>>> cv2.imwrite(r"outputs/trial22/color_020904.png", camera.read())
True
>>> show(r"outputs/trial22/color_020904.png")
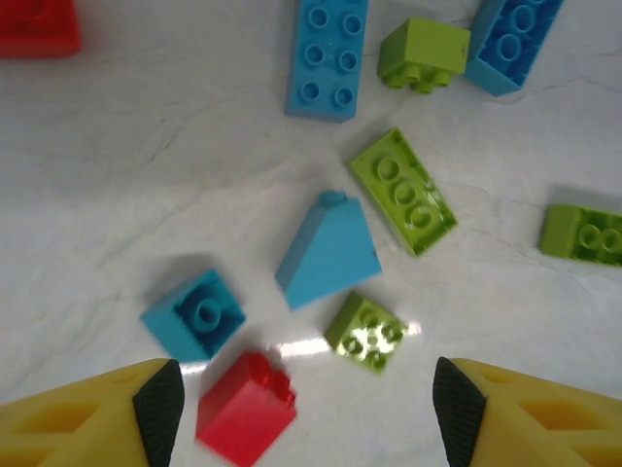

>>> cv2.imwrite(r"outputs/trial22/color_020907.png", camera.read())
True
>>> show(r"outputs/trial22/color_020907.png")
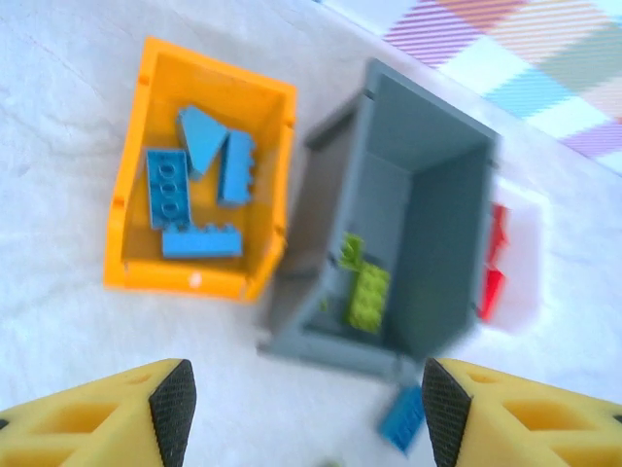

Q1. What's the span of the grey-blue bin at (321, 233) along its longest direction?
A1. It comes to about 0.253 m.

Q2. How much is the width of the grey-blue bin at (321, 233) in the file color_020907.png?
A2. My estimate is 0.179 m.

